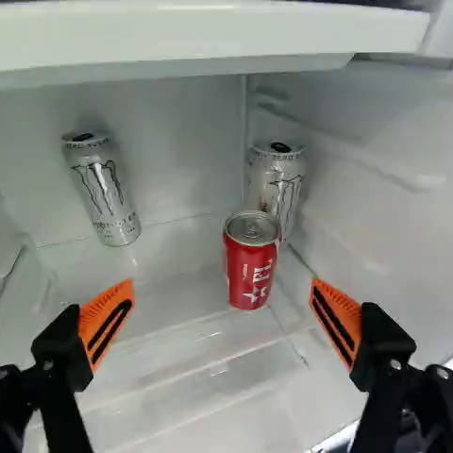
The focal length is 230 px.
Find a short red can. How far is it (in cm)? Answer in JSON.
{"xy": [250, 262], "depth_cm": 20.6}
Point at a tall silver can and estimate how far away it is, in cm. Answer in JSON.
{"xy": [278, 187], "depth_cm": 23.4}
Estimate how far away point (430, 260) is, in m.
0.164
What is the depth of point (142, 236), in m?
0.413
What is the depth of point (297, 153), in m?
0.222
